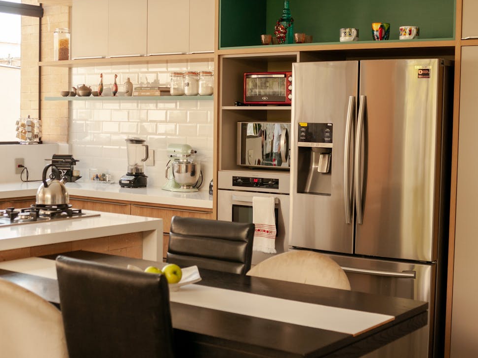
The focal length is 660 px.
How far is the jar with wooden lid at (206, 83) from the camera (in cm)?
503.1
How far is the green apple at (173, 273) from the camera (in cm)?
226.8
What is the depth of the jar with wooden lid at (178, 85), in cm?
518.0
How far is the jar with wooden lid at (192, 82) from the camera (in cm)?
509.4
